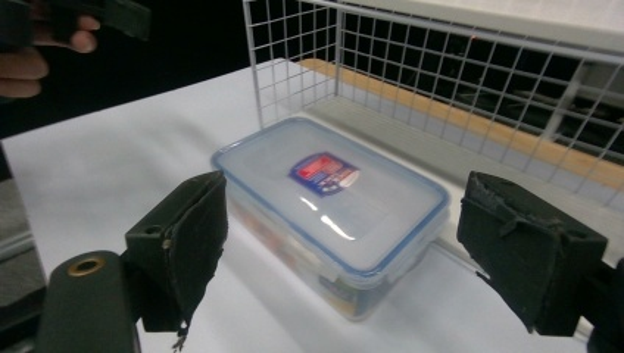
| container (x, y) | (x=331, y=202) |
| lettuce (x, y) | not in the image |
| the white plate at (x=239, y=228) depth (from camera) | no white plate in this image |
